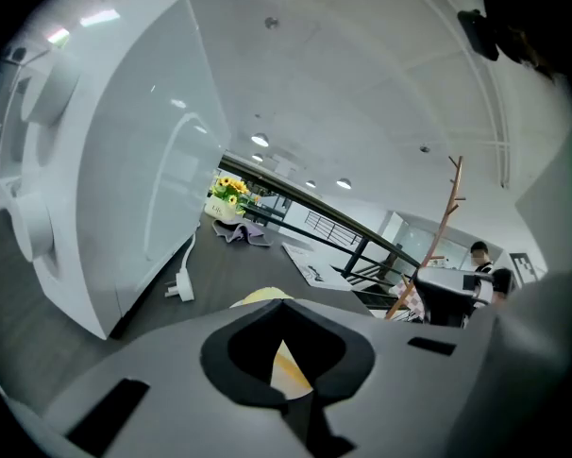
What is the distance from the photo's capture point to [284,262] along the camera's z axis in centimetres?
44.4

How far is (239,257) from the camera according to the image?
0.34m

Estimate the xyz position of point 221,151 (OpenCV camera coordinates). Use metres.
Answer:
(-0.132, -0.161, 0.258)

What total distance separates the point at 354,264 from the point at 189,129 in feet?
4.29

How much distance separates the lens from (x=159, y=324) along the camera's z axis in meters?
0.11

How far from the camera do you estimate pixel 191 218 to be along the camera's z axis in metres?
0.25

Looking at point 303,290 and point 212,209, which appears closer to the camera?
point 303,290

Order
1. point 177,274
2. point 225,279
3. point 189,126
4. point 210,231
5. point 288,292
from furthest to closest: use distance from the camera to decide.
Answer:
point 210,231 > point 288,292 > point 225,279 > point 177,274 > point 189,126

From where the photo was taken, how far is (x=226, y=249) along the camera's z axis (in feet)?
1.13

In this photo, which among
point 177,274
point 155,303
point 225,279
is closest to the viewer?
point 155,303

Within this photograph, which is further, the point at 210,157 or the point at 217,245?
the point at 217,245

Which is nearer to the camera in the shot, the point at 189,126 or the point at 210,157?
the point at 189,126

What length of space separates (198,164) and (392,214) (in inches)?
210.91

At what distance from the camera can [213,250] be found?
0.31 m

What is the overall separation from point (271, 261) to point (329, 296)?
7.58 inches

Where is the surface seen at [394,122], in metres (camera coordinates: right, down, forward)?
(2.253, -2.211, 2.166)

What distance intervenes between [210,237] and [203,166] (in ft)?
0.72

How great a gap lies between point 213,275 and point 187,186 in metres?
0.16

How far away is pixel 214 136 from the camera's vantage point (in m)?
0.18

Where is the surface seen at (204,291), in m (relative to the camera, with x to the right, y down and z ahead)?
(-0.126, 0.097, 0.191)

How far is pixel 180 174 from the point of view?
13.5 centimetres

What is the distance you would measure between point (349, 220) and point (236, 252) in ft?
2.86

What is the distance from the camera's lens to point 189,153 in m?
0.13
